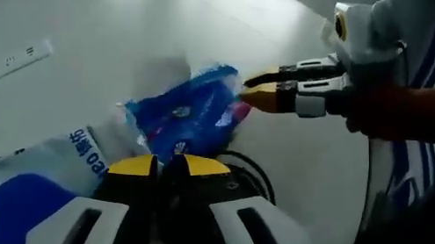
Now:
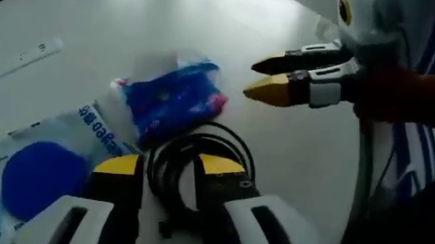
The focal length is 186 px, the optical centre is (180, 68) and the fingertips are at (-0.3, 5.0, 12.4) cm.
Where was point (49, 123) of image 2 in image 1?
[36, 150]
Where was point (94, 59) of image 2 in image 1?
[88, 67]
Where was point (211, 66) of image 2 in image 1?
[229, 69]
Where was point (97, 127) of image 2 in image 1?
[92, 160]
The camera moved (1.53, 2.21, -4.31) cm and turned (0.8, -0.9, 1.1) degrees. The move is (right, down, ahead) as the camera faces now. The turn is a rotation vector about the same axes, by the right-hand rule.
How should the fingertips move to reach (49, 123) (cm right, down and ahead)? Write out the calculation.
Same point in image 1: (36, 150)
Lens distortion: too large to triangulate
Depth by eye: about 18.1 cm
Right of the camera: about -16.1 cm
Down from the camera: about 6.8 cm
From the fingertips = (right, down, depth) - fingertips = (-16.1, 6.8, 18.1) - (-0.3, 5.0, 12.4) = (-15.8, 1.8, 5.7) cm
Between the fingers? no
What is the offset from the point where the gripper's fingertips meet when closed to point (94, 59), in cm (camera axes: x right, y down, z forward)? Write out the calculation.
Same point in image 1: (88, 67)
Lens distortion: too large to triangulate
Depth by eye: about 29.8 cm
Right of the camera: about -14.9 cm
Down from the camera: about -1.5 cm
From the fingertips = (right, down, depth) - fingertips = (-14.9, -1.5, 29.8) - (-0.3, 5.0, 12.4) = (-14.6, -6.5, 17.4) cm
Between the fingers? no
